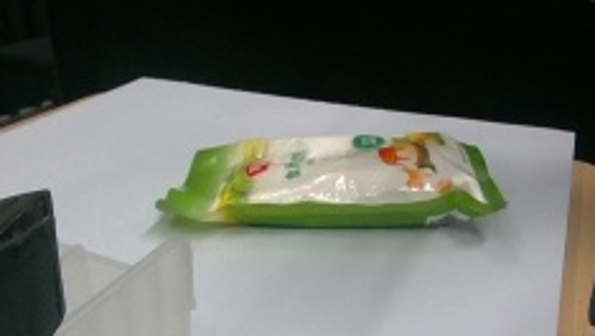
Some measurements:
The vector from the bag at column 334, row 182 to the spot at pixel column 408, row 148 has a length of 6 centimeters.
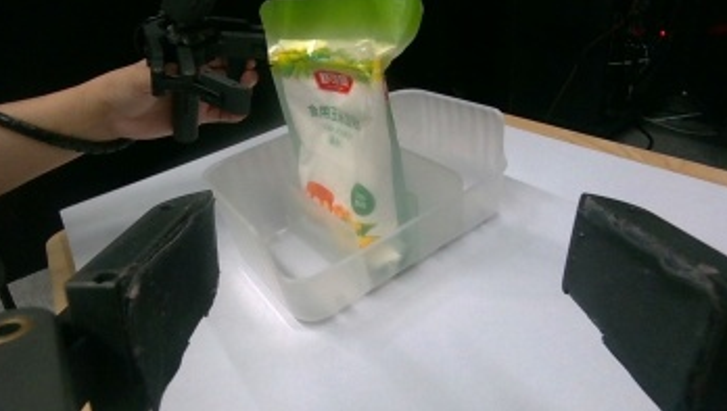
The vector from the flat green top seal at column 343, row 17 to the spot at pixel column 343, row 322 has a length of 22 centimeters.
